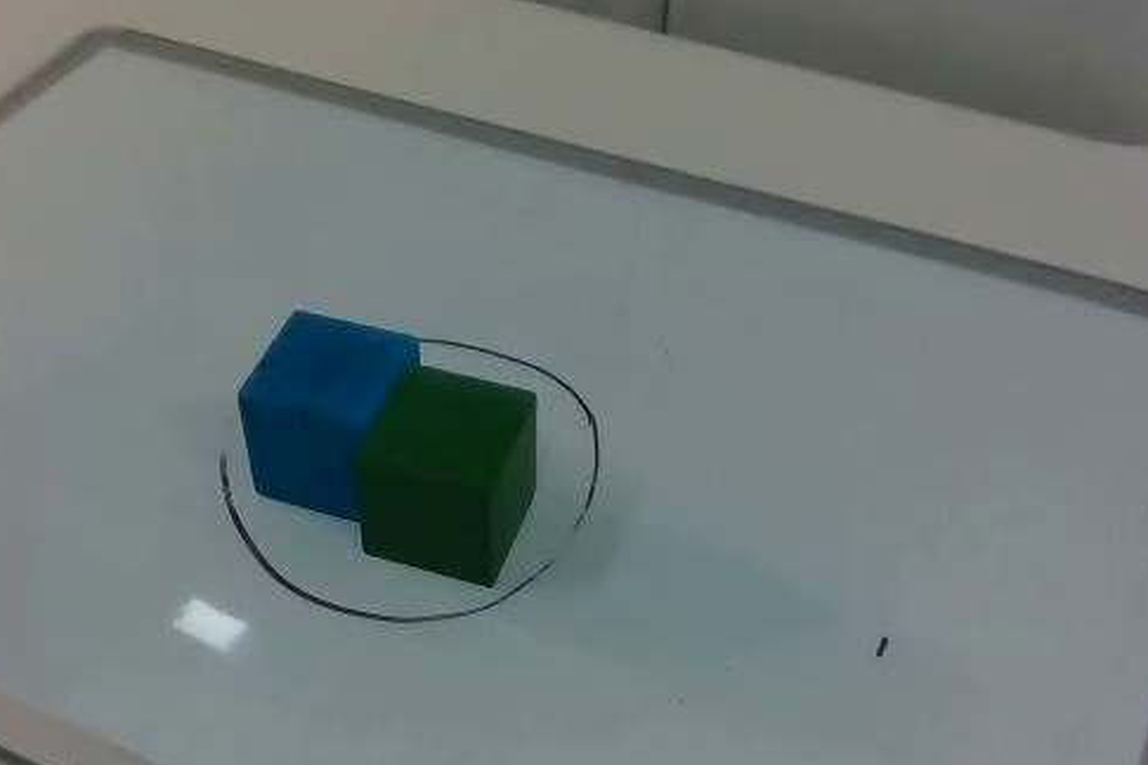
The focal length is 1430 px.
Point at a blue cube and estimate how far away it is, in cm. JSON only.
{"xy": [315, 395], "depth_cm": 49.1}
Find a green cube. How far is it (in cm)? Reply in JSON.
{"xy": [452, 447], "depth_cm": 47.4}
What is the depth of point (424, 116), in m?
0.702
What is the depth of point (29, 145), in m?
0.704
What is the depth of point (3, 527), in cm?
53.2
